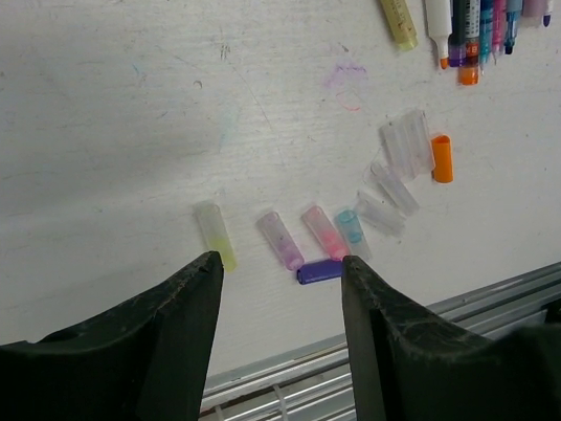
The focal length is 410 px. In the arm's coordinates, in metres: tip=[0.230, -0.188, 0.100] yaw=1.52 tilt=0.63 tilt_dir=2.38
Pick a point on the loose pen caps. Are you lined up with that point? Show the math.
Loose pen caps: pixel (326, 233)
Spot straight below the gripper: (215, 187)
Error right in the picture: about 0.066 m
Error up in the picture: about -0.039 m
Picture right, in the arm's axes = (cos(yaw), sin(yaw)) = (cos(1.52), sin(1.52)) = (0.051, 0.999)
Picture up, in the arm's axes = (-sin(yaw), cos(yaw)) = (-0.999, 0.051)
Move = error right * picture right + error up * picture up = 0.066 * (0.051, 0.999) + (-0.039) * (-0.999, 0.051) = (0.042, 0.064) m
New position = tip + move = (0.230, -0.188) + (0.042, 0.064) = (0.272, -0.124) m
Length of the move = sqrt(0.042^2 + 0.064^2) = 0.077 m
Lined up (within 0.02 m)? 0.077 >= 0.02, so no
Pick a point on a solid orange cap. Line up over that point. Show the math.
Solid orange cap: pixel (442, 158)
Spot straight below the gripper: (215, 187)
Error right in the picture: about 0.147 m
Error up in the picture: about 0.002 m
Picture right, in the arm's axes = (cos(yaw), sin(yaw)) = (cos(1.52), sin(1.52)) = (0.051, 0.999)
Picture up, in the arm's axes = (-sin(yaw), cos(yaw)) = (-0.999, 0.051)
Move = error right * picture right + error up * picture up = 0.147 * (0.051, 0.999) + 0.002 * (-0.999, 0.051) = (0.005, 0.147) m
New position = tip + move = (0.230, -0.188) + (0.005, 0.147) = (0.235, -0.041) m
Length of the move = sqrt(0.005^2 + 0.147^2) = 0.147 m
Lined up to begin with (within 0.02 m)? 0.147 >= 0.02, so no
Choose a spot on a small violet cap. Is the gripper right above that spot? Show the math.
Small violet cap: pixel (319, 270)
Spot straight below the gripper: (215, 187)
Error right in the picture: about 0.061 m
Error up in the picture: about -0.064 m
Picture right, in the arm's axes = (cos(yaw), sin(yaw)) = (cos(1.52), sin(1.52)) = (0.051, 0.999)
Picture up, in the arm's axes = (-sin(yaw), cos(yaw)) = (-0.999, 0.051)
Move = error right * picture right + error up * picture up = 0.061 * (0.051, 0.999) + (-0.064) * (-0.999, 0.051) = (0.067, 0.058) m
New position = tip + move = (0.230, -0.188) + (0.067, 0.058) = (0.297, -0.130) m
Length of the move = sqrt(0.067^2 + 0.058^2) = 0.089 m
Lined up (within 0.02 m)? 0.089 >= 0.02, so no
